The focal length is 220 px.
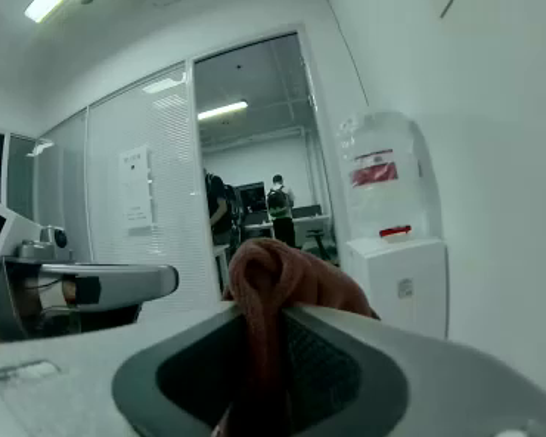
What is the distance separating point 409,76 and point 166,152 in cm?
167.4

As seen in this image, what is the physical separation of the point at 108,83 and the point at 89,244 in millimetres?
1649

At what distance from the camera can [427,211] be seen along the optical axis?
28.19 inches

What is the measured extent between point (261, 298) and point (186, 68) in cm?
205.8

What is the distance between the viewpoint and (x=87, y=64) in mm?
1762

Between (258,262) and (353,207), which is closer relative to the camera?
(258,262)

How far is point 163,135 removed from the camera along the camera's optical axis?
1.617 m

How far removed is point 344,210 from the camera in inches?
53.66

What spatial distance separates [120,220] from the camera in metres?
1.740

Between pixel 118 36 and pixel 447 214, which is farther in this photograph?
pixel 118 36

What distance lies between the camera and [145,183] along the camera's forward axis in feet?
5.460

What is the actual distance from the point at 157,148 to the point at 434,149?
1825 millimetres

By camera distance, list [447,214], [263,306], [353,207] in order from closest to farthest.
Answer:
[263,306], [447,214], [353,207]

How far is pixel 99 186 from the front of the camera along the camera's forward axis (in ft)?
5.819

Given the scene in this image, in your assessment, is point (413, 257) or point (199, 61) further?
point (199, 61)

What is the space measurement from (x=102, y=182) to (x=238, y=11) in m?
1.984

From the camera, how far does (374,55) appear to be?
0.822 metres

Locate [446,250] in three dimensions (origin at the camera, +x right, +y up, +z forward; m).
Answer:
(0.554, -0.115, 0.622)

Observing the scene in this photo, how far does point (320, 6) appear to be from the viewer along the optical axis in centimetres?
126.1

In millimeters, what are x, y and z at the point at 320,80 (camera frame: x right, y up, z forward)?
(327, 910, 1301)

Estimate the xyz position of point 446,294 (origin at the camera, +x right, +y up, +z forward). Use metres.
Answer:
(0.569, -0.265, 0.629)

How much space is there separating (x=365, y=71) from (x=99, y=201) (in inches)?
93.17

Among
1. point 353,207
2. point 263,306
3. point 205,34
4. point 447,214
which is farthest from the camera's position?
point 205,34
